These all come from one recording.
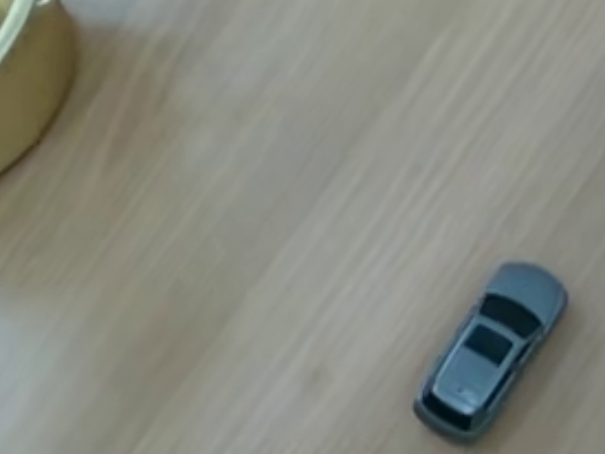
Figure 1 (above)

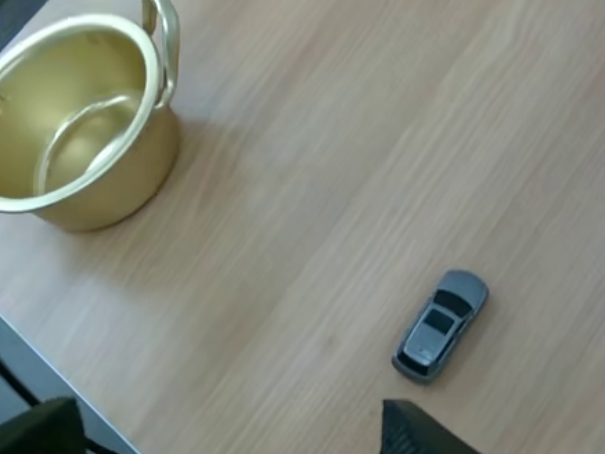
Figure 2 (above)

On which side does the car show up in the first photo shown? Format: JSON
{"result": "right"}
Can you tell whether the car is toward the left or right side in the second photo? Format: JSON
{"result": "right"}
